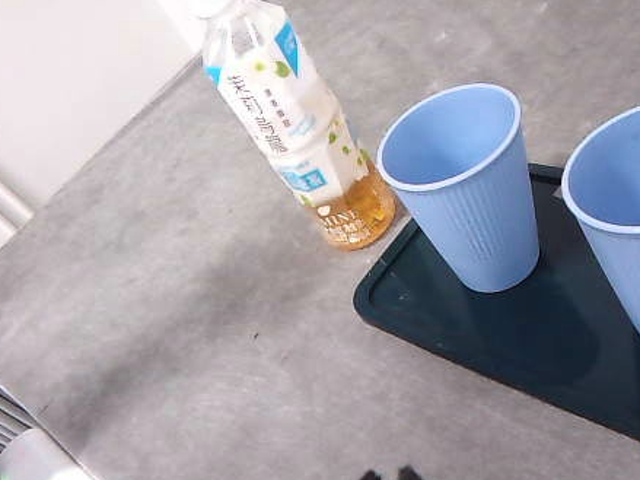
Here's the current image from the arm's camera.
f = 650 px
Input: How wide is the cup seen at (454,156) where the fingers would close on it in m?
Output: For the cup seen at (454,156), the width is 0.07 meters.
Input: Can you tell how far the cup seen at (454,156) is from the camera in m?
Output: The range from the camera to the cup seen at (454,156) is 0.41 meters.
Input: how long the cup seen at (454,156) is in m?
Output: The longest measurement of the cup seen at (454,156) is around 0.12 meters.
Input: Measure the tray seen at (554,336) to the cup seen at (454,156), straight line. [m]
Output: In the real scene, the tray seen at (554,336) and the cup seen at (454,156) are separated by 0.13 meters, point to point.
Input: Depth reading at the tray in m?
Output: The depth of the tray is 0.39 meters.
